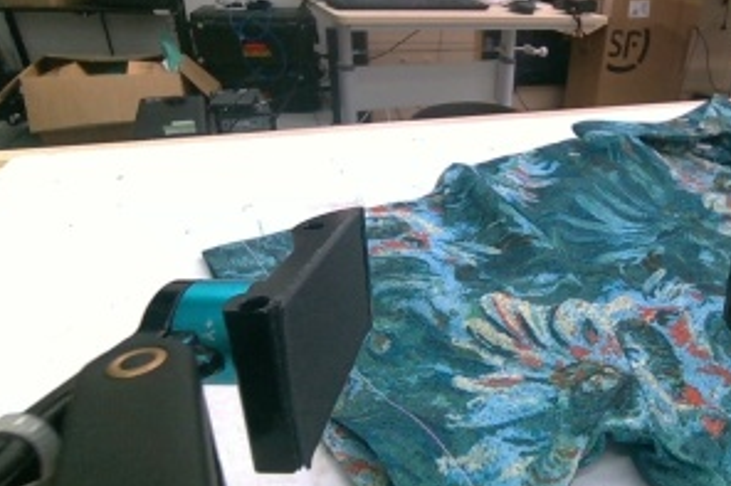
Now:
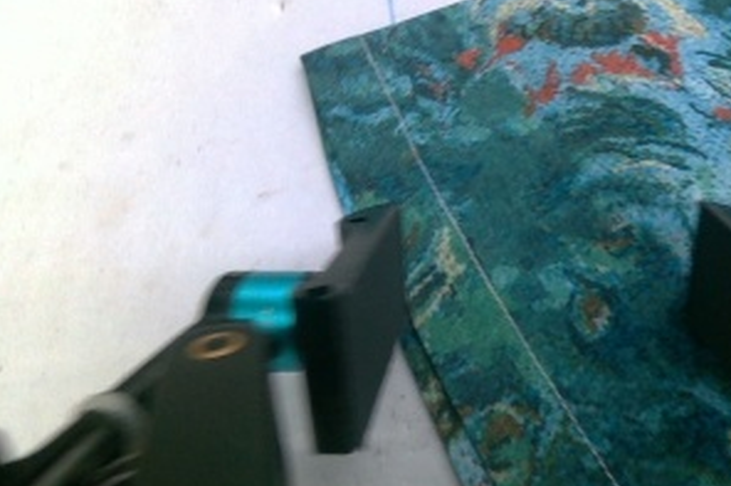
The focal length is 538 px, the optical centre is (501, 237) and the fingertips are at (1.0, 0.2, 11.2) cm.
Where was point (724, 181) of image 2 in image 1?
[449, 283]
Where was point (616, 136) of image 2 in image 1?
[393, 273]
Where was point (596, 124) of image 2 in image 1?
[383, 269]
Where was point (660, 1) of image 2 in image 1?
[419, 220]
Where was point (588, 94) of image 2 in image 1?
[378, 257]
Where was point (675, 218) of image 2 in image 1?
[425, 302]
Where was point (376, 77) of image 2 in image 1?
[253, 257]
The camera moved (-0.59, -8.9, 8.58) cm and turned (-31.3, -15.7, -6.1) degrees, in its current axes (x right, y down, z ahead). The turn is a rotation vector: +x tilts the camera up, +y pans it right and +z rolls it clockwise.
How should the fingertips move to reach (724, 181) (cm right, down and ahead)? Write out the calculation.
Same point in image 1: (449, 283)
Lens distortion: small
Corrected for the turn = (449, 283) rotated by (31.3, 15.7, 6.1) degrees = (616, -31)
Disparity in y = -31 - 181 = -212 px
Pixels from centre = -31 - 237 = -268 px
Depth = (focal length * move down - pixels from centre * move ahead) / disparity = (538 * (-8.9) - (-268) * 8.58) / (-212) = (-4788.2 - (-2299.44)) / (-212) = -2488.76 / (-212) = 11.7 cm
Right of the camera = (x - centre x) * depth / focal length = (724 - 501) * 11.7 / 538 = 4.8 cm
Down from the camera = (y - centre y) * depth / focal length = (181 - 237) * 11.7 / 538 = -1.2 cm
From the fingertips = (right, down, depth) - fingertips = (4.8, -1.2, 11.7) - (1.0, 0.2, 11.2) = (3.8, -1.4, 0.5) cm
Between the fingers? maybe
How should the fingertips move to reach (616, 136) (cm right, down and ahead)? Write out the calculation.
Same point in image 1: (393, 273)
Lens distortion: small
Corrected for the turn = (393, 273) rotated by (31.3, 15.7, 6.1) degrees = (555, -47)
Disparity in y = -47 - 136 = -183 px
Pixels from centre = -47 - 237 = -284 px
Depth = (focal length * move down - pixels from centre * move ahead) / disparity = (538 * (-8.9) - (-284) * 8.58) / (-183) = (-4788.2 - (-2436.72)) / (-183) = -2351.48 / (-183) = 12.8 cm
Right of the camera = (x - centre x) * depth / focal length = (616 - 501) * 12.8 / 538 = 2.7 cm
Down from the camera = (y - centre y) * depth / focal length = (136 - 237) * 12.8 / 538 = -2.4 cm
From the fingertips = (right, down, depth) - fingertips = (2.7, -2.4, 12.8) - (1.0, 0.2, 11.2) = (1.7, -2.6, 1.6) cm
Between the fingers? no
